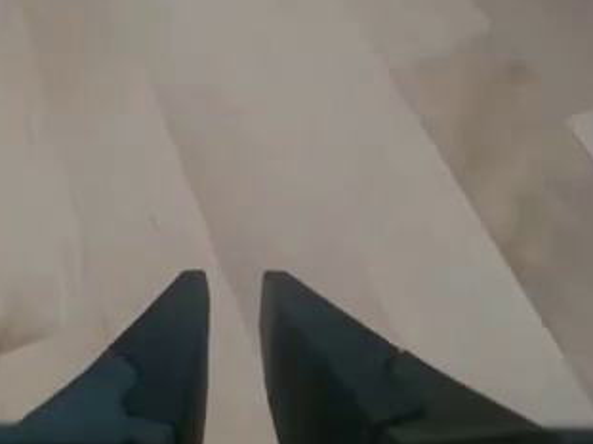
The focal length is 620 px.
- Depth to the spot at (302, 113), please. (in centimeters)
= 26.0
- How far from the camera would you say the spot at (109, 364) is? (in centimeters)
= 6.9
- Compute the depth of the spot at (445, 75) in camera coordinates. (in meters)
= 0.266
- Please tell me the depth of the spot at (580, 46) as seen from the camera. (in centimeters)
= 27.0
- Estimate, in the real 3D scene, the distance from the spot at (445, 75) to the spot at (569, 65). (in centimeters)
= 4.6
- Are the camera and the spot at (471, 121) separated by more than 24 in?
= No
